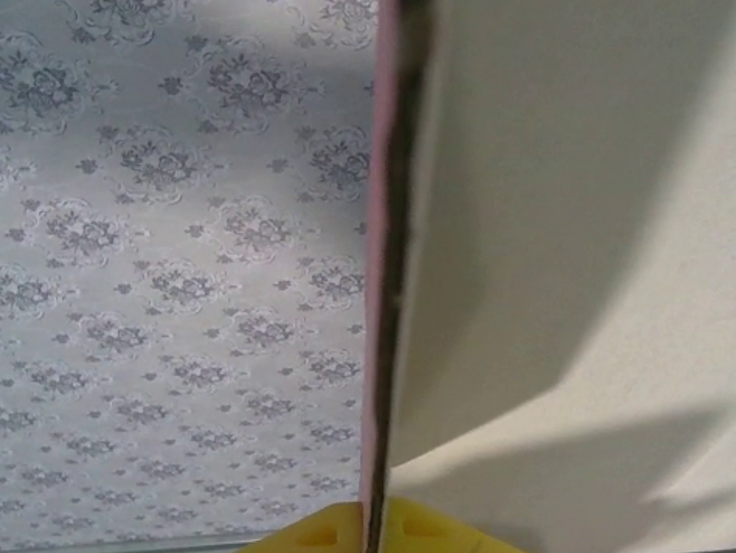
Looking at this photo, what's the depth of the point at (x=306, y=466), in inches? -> 28.3
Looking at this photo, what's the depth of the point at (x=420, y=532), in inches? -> 3.2
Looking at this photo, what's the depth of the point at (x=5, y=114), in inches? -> 15.1
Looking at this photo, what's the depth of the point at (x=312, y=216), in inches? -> 18.4
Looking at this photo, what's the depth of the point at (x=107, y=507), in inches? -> 29.0
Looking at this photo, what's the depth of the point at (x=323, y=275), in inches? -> 20.0
